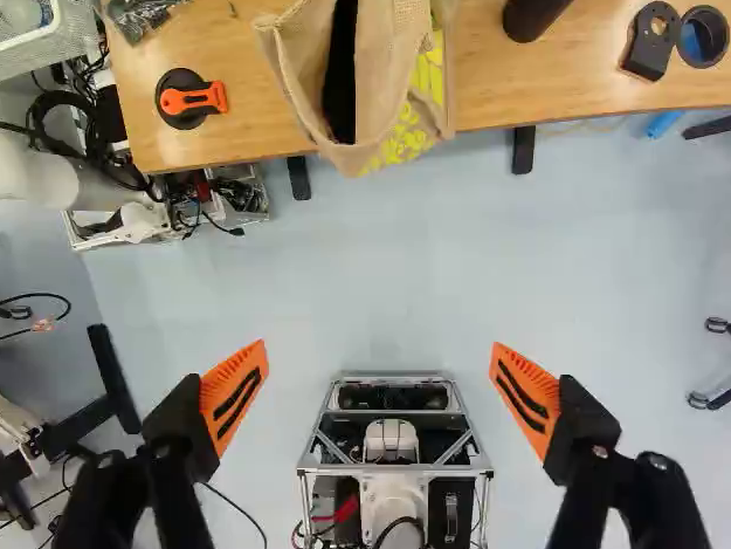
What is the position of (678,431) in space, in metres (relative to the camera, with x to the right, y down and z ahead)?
(1.470, 0.734, 1.178)

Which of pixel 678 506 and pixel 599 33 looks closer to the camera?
pixel 678 506

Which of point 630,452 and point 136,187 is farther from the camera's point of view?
point 630,452

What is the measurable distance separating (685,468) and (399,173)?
6.456 feet

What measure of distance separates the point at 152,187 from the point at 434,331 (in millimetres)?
1075

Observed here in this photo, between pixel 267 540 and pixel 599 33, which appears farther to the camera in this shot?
pixel 267 540

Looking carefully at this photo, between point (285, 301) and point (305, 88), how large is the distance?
1.073 m

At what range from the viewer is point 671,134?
3.224 feet

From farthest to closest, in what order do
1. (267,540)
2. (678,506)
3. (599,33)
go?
(267,540) → (599,33) → (678,506)

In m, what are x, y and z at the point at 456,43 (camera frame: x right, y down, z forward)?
(0.135, -0.340, 0.421)

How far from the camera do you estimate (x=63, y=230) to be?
1.278 m

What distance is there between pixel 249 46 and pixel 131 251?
47.72 inches

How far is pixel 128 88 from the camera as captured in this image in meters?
0.468

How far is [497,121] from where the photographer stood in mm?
434

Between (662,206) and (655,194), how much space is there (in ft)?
0.186

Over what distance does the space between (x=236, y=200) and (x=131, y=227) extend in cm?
34.1

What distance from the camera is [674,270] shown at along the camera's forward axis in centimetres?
107.1

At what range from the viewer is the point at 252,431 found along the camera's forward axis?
1373mm

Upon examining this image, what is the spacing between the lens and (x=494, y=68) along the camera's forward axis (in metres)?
0.422

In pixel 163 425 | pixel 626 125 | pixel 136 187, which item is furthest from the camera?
pixel 626 125

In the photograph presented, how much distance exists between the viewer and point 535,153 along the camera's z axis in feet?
3.423

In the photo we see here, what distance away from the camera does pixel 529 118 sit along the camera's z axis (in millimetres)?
429

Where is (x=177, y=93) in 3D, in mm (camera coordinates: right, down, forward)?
(-287, -276, 447)
